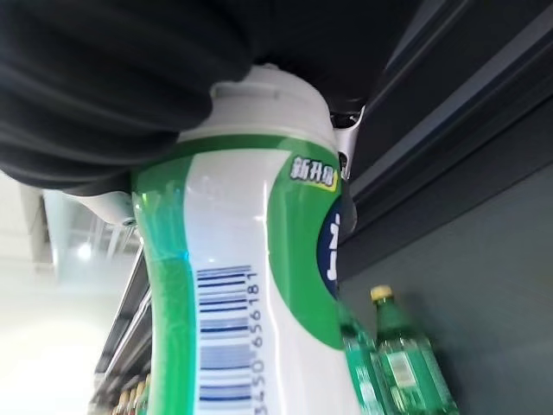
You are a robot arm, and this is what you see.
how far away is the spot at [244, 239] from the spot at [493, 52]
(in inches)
~11.0 inches.
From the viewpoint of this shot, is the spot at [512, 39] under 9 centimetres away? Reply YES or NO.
NO.
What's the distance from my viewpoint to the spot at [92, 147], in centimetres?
~5.7 centimetres.
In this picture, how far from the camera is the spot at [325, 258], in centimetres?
~7.0 centimetres.
